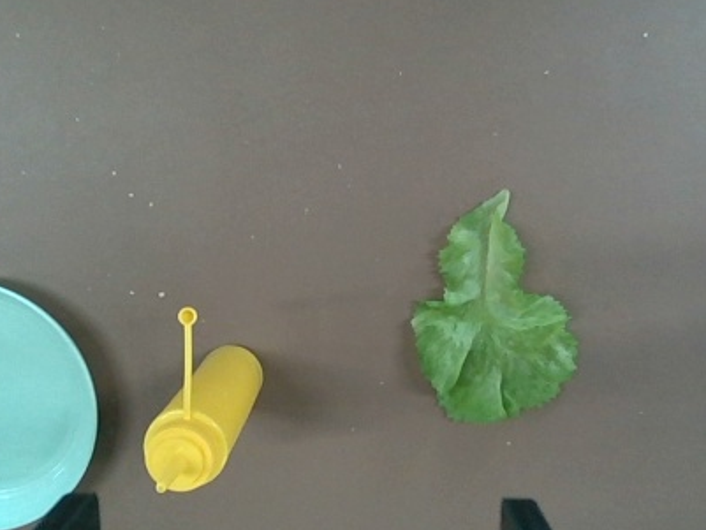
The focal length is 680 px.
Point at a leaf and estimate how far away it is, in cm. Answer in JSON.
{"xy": [497, 349], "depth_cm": 50.2}
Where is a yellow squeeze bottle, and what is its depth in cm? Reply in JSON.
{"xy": [192, 437], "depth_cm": 37.0}
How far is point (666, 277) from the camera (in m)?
0.501
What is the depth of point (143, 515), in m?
0.541
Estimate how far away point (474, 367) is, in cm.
50.3
